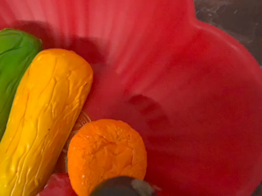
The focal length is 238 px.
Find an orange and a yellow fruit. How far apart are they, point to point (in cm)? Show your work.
Orange: pixel (105, 152), depth ~ 13.2 cm
Yellow fruit: pixel (31, 134), depth ~ 14.4 cm
Offset across the image ~ 4.6 cm
Depth offset = 14.4 - 13.2 = 1.2 cm
Straight-line distance = sqrt(offset across the image**2 + depth offset**2) = sqrt(4.6**2 + 1.2**2) = 4.8 cm
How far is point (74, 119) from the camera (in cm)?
16.9
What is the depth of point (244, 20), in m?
0.17
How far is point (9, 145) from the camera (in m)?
0.15
